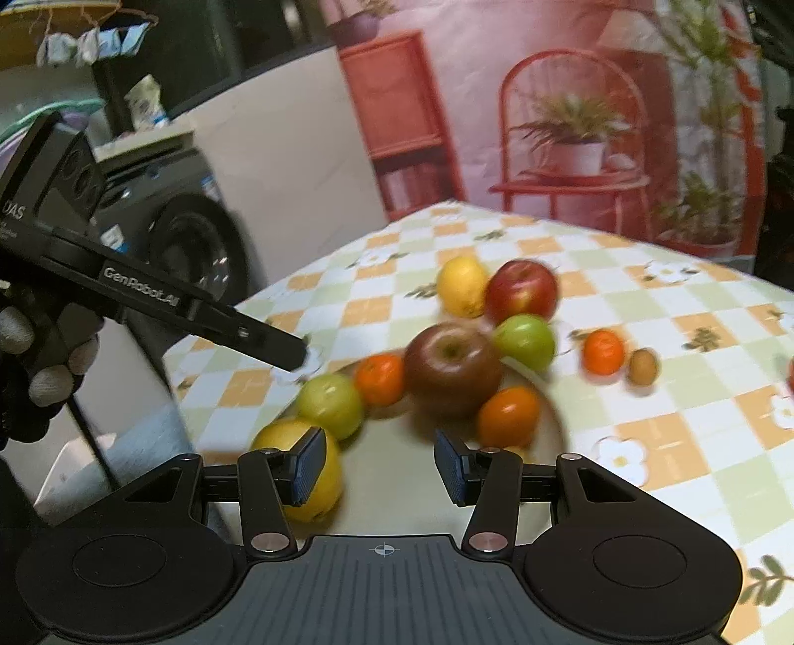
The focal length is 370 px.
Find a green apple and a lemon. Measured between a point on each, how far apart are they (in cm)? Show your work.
Green apple: pixel (329, 405), depth ≈ 23.8 cm
Lemon: pixel (278, 437), depth ≈ 19.6 cm
Offset in the image plane ≈ 2.6 cm
Depth offset = 23.8 − 19.6 = 4.2 cm
Total distance = √(offset in the image plane² + depth offset²) = √(2.6² + 4.2²) = 4.9 cm
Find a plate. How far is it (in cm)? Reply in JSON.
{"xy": [397, 490], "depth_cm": 21.5}
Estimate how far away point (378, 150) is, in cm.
82.1
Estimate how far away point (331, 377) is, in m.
0.253
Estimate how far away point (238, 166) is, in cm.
117.0
